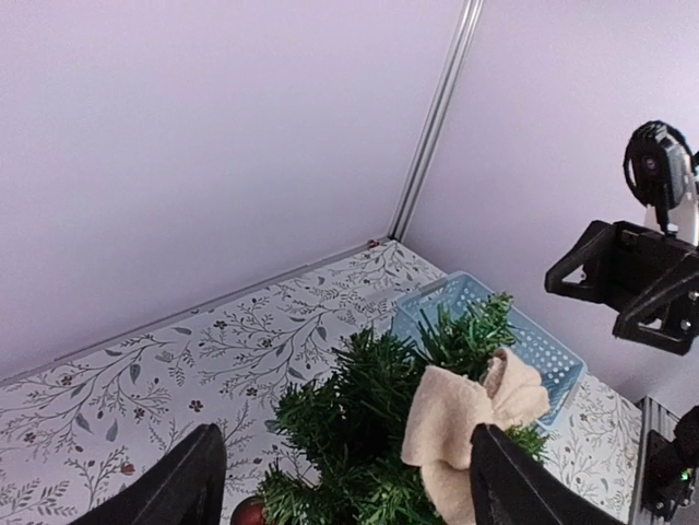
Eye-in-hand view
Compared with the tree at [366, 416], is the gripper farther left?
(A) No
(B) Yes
(B) Yes
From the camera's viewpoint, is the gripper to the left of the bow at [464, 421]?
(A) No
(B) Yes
(B) Yes
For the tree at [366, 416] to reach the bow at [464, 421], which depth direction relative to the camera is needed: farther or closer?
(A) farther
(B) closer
(B) closer
